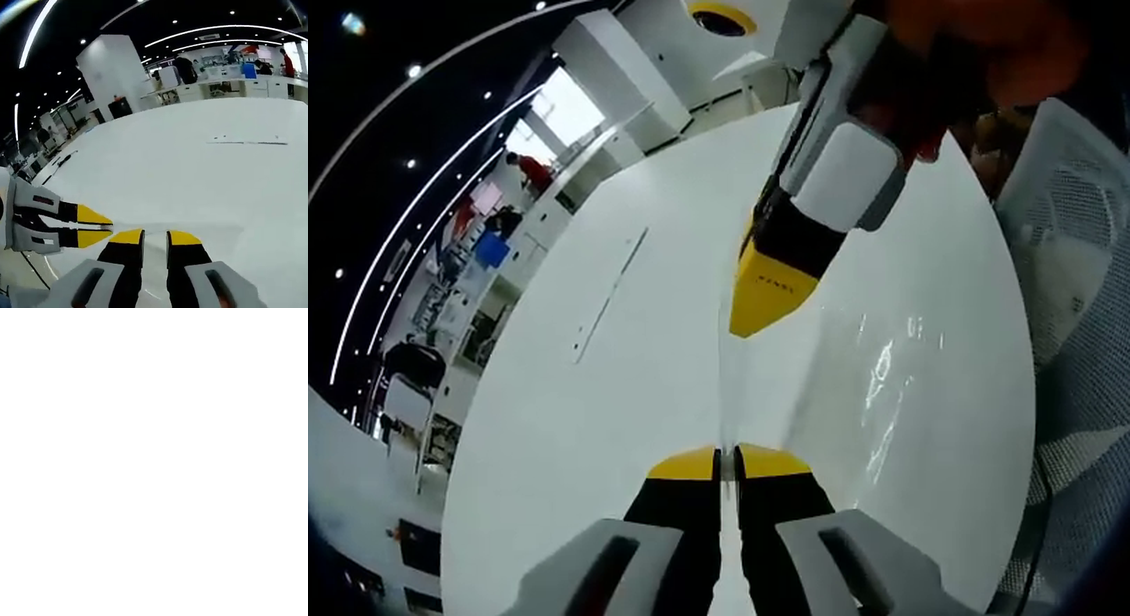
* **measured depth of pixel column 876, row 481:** 16.5 centimeters
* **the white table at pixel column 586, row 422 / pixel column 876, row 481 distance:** 35.3 centimeters
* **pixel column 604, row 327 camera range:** 44.8 centimeters
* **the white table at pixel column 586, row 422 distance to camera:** 35.1 centimeters
